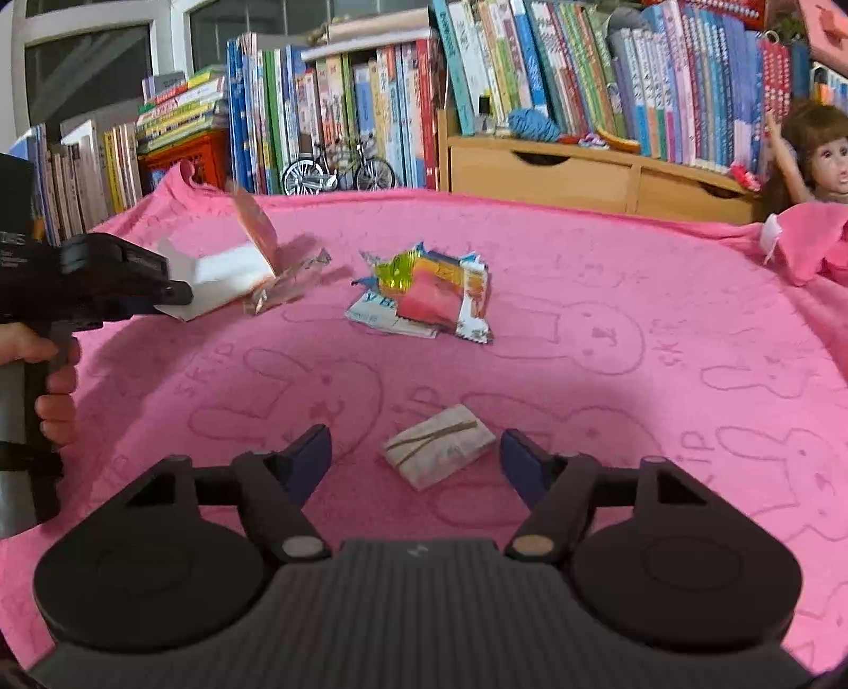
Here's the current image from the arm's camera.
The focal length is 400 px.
Which direction, right or left, gets the pink towel located at column 636, row 371 over to the model bicycle located at column 339, row 167? -> left
For the pink towel located at column 636, row 371 to end up at the small folded paper packet located at column 438, row 451, does it shift right or left? -> left
With respect to the image's vertical axis, is the small folded paper packet located at column 438, row 451 displaced down or up from the model bicycle located at column 339, row 167? -> down
In this photo, which way must the model bicycle located at column 339, row 167 travel vertically to reach the pink towel located at column 636, row 371: up or down? -> down
Suppose the small folded paper packet located at column 438, row 451 doesn't move. Would the model bicycle located at column 339, row 167 have to travel farther from the camera or closer to the camera to reach it? -> closer
